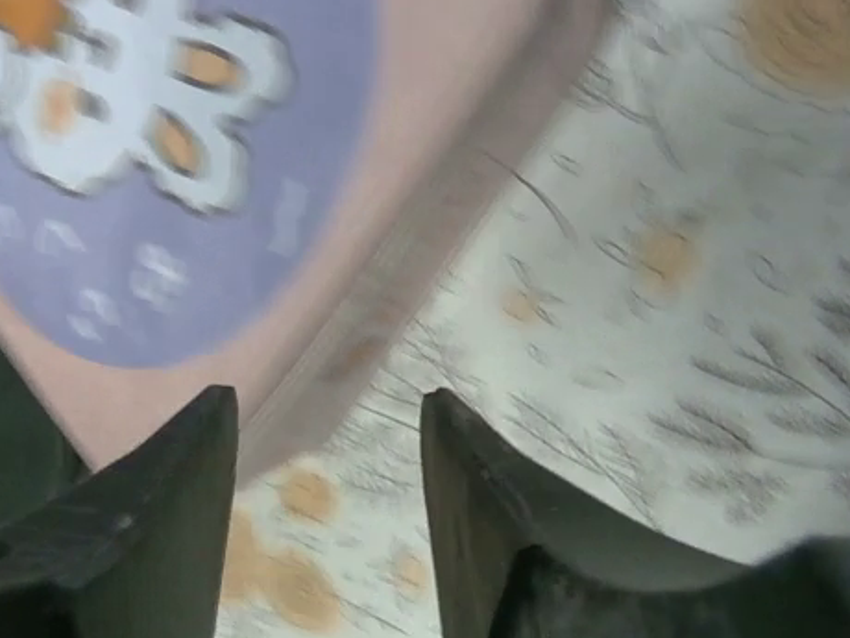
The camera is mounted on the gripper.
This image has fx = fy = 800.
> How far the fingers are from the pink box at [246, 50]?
97 mm
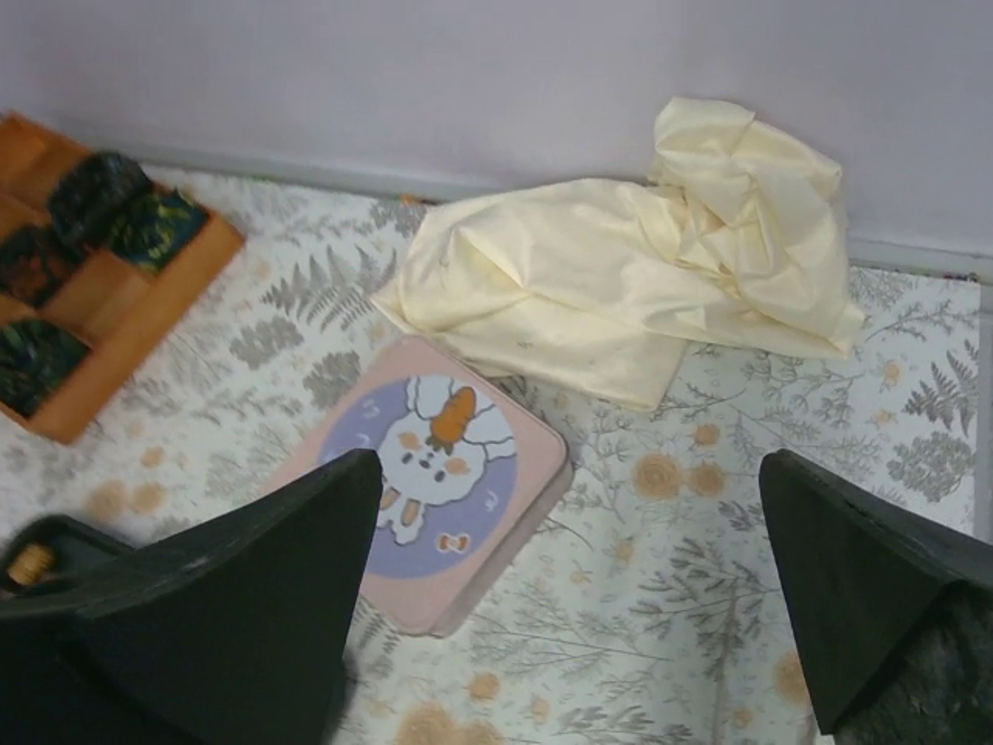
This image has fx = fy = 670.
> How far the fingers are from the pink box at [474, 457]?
385 mm
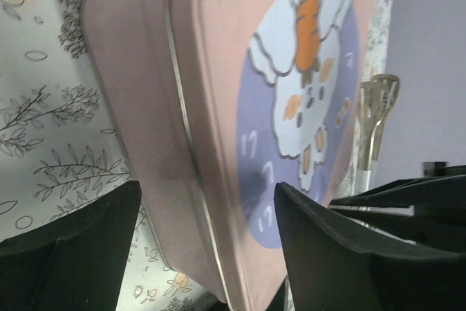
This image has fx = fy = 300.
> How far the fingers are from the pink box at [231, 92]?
56 mm
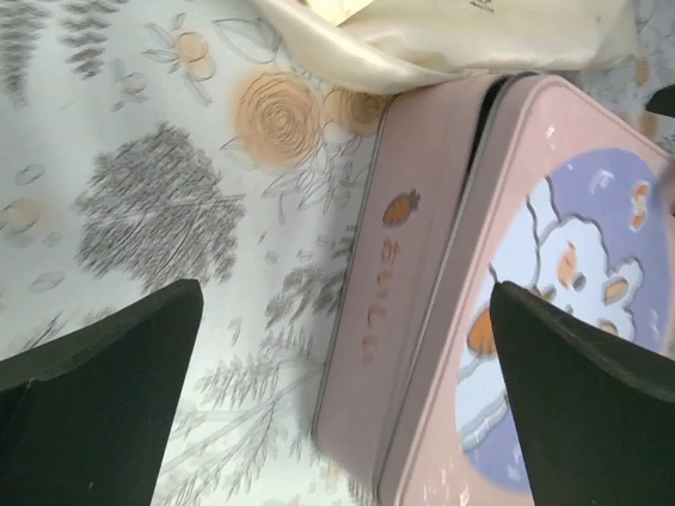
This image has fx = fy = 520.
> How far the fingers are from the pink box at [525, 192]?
87 mm
